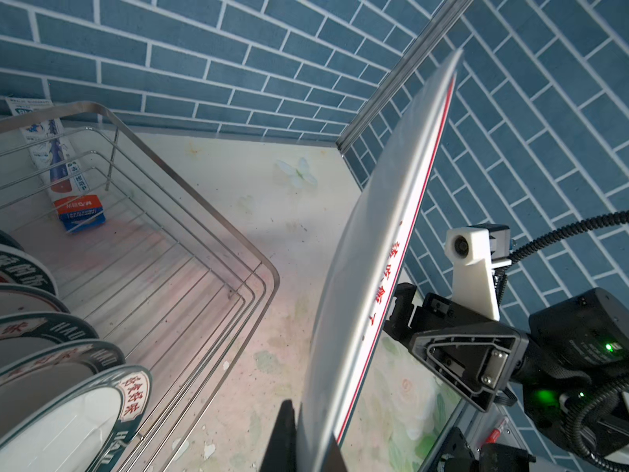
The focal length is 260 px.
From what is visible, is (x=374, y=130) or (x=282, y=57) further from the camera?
(x=374, y=130)

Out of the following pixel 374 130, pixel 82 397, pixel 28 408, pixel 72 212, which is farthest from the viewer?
pixel 374 130

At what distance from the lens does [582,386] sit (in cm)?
23.5

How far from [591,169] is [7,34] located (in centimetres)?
92.0

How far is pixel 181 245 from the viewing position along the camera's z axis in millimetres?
405

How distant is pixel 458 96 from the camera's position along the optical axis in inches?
26.82

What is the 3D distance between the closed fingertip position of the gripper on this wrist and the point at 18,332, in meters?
0.218

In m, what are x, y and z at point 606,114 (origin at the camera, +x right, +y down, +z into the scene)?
(0.524, -0.202, 0.529)

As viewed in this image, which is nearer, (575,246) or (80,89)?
(80,89)

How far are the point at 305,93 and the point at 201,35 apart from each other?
262 mm

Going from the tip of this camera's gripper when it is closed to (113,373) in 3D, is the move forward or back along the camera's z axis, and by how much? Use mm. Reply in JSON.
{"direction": "forward", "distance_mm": 95}

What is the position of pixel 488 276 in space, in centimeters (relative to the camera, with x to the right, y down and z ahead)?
(15.6, 3.5, 24.6)

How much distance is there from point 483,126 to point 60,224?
81.6cm

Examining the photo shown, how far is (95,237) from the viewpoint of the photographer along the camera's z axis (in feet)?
1.123

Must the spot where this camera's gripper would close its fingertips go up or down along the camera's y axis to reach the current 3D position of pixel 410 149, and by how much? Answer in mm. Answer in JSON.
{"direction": "up", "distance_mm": 80}

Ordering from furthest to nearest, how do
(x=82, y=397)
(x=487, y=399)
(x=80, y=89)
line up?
1. (x=80, y=89)
2. (x=487, y=399)
3. (x=82, y=397)

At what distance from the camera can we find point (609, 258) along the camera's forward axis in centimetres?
54.6

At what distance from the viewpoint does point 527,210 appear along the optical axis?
0.618 metres

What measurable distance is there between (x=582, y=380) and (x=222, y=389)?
15.03 inches

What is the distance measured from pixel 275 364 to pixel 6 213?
0.388 meters

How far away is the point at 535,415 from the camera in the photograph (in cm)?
26.3

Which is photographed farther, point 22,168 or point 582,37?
point 582,37

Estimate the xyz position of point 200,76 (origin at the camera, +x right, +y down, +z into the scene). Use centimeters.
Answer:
(-19.9, -25.6, 47.0)

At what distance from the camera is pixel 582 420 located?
237mm

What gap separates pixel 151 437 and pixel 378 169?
0.363 ft

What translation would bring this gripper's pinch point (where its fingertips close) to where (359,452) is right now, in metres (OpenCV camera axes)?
(0.080, 0.271, 0.320)

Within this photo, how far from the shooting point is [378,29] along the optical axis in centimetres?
59.3
